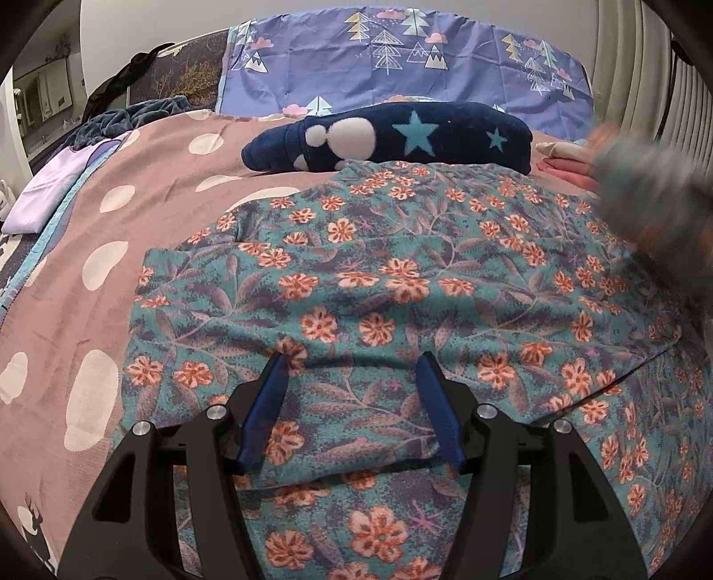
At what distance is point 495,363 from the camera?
4.33 inches

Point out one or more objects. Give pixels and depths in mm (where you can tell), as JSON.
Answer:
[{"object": "navy plush blanket", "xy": [401, 138], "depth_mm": 282}, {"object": "pink bedspread", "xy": [67, 277]}, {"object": "floral garment", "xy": [401, 286], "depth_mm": 130}, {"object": "purple pillowcase", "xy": [401, 58], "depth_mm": 635}]

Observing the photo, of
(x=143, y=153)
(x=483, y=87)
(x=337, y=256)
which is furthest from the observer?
(x=483, y=87)

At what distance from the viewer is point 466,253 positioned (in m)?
0.157

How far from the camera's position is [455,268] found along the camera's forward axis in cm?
14.9

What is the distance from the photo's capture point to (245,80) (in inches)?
24.60

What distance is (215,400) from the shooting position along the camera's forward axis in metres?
0.094

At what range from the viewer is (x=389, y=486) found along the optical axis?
0.077 m

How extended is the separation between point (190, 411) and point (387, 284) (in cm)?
10.5

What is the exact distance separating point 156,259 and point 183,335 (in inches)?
2.95

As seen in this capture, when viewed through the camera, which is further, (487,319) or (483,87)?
(483,87)

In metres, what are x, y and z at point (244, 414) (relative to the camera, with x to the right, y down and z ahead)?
(-0.034, 0.039, 0.074)

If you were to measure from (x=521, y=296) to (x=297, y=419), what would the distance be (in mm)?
126

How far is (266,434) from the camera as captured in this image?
7.9 cm

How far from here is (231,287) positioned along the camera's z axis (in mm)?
134

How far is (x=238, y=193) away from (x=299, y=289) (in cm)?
16.4

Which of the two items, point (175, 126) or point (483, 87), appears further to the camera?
point (483, 87)

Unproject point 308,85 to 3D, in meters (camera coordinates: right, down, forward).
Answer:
(-0.137, -0.629, 0.668)
